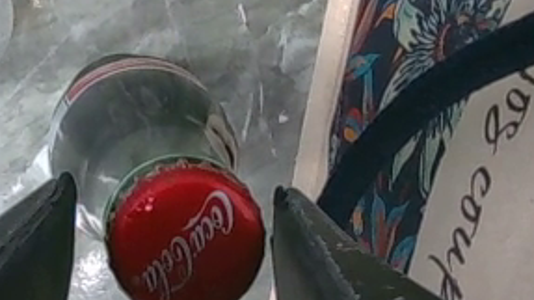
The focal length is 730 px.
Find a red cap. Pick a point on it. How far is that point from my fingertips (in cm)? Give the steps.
Where the fingertips would meet: pixel (173, 199), depth ≈ 14.9 cm
Red cap: pixel (186, 237), depth ≈ 12.2 cm
Forward = object depth − fingertip depth = 12.2 − 14.9 = -2.7 cm
Right of the fingertips ≈ 0.3 cm
Down from the fingertips ≈ 0.3 cm
Total distance = √(forward² + right² + down²) = √((-2.7)² + 0.3² + 0.3²) = 2.7 cm
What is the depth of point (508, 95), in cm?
19.8
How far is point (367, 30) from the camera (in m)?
0.318
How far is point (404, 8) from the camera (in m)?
0.288
